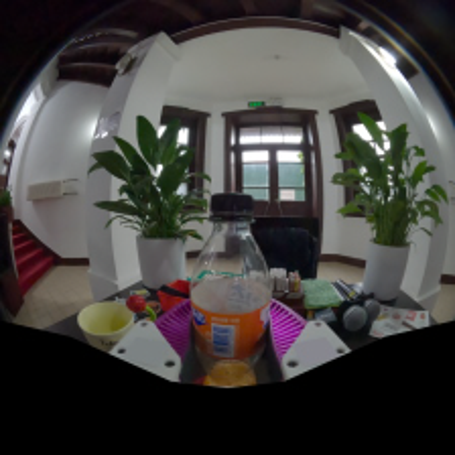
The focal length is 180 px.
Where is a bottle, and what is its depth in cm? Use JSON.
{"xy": [230, 283], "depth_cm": 8.8}
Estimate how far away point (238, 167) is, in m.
3.61
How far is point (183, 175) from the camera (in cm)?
42.7
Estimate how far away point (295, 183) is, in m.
3.39
